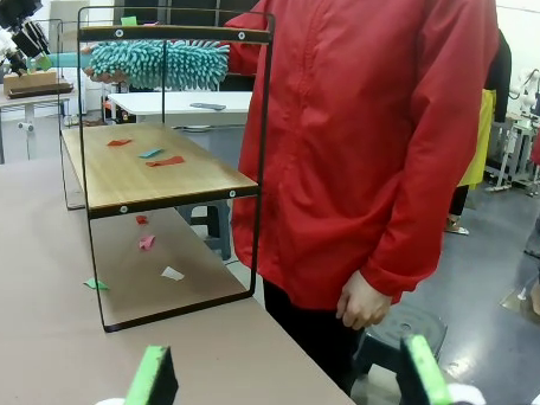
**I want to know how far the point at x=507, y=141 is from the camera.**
about 381.4 cm

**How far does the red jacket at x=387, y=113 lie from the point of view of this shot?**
about 56.2 cm

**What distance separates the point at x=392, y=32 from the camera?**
about 51.6 cm

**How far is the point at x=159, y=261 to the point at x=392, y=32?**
about 47.6 cm

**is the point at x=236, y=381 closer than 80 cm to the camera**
yes

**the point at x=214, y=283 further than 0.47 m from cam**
yes

